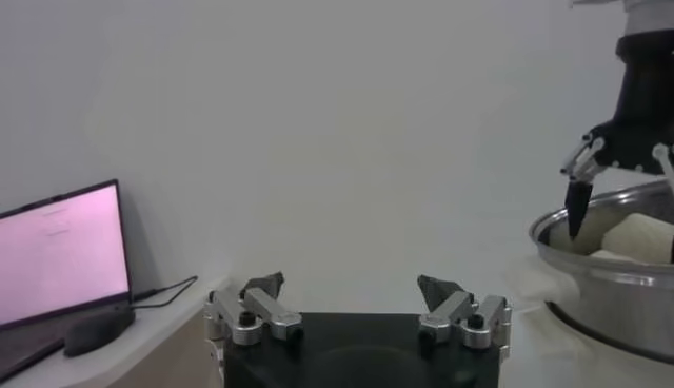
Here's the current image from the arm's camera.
camera range gap pixel x=93, y=234 over pixel x=572, y=217: 31.3 cm.
further back: pixel x=340, y=64 or pixel x=73, y=360: Pixel x=340, y=64.
pixel x=572, y=217 to pixel x=340, y=64 dist: 45.6 cm.
camera range to pixel x=285, y=18: 64.6 cm.
